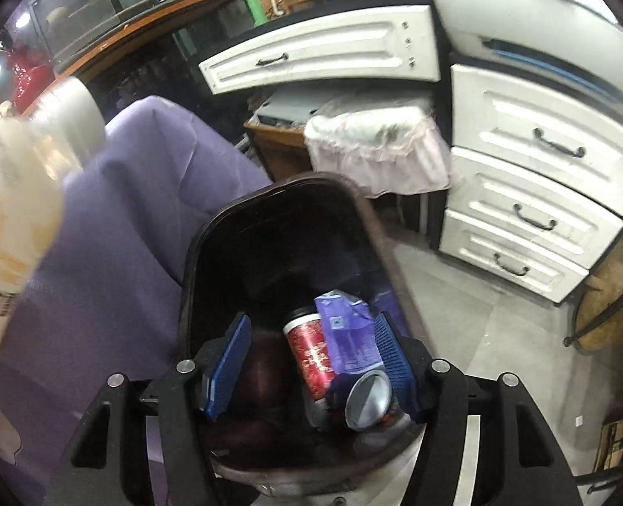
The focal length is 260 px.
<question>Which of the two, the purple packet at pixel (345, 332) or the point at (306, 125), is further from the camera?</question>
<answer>The point at (306, 125)</answer>
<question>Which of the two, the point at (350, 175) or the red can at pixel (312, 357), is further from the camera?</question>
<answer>The point at (350, 175)</answer>
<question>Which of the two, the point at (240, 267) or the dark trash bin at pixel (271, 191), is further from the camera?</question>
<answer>The point at (240, 267)</answer>
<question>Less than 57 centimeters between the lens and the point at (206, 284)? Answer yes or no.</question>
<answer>Yes</answer>
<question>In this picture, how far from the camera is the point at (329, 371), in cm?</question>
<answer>37.1 centimeters</answer>
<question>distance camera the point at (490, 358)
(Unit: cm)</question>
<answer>51.9 centimeters</answer>
